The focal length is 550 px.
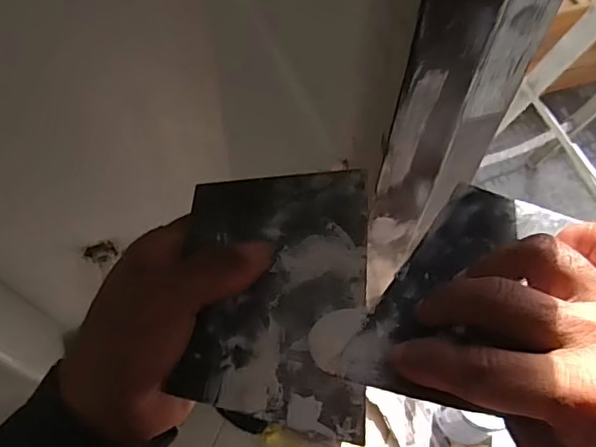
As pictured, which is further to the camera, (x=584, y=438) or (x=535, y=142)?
(x=535, y=142)

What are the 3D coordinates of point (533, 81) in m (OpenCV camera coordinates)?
(0.487, -0.292, 1.118)

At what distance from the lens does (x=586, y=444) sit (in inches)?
7.68

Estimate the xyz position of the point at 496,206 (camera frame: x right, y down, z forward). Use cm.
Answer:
(11.3, -0.9, 30.8)

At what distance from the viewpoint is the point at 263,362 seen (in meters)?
0.269

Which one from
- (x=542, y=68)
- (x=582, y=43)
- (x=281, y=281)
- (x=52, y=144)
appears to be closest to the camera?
(x=281, y=281)

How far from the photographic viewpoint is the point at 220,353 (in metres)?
0.272

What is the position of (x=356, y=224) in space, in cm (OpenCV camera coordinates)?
(3.3, 0.0, 30.4)

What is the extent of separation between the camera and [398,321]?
0.272 metres

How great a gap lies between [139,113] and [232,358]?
0.705m

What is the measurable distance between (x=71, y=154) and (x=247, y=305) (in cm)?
72.5

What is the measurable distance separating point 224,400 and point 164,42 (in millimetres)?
710

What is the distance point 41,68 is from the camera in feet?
2.670

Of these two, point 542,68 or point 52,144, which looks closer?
point 52,144

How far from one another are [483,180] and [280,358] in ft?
6.576

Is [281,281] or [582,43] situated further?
[582,43]

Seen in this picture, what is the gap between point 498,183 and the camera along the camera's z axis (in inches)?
84.06

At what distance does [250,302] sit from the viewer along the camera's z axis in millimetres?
281

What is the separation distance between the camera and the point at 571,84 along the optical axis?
2.558 metres

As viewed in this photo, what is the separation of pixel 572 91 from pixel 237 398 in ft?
8.920

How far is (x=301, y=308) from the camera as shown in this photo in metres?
0.281

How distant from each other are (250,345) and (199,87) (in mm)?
690

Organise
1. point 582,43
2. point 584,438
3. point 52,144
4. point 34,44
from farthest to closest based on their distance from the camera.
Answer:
point 582,43 → point 52,144 → point 34,44 → point 584,438
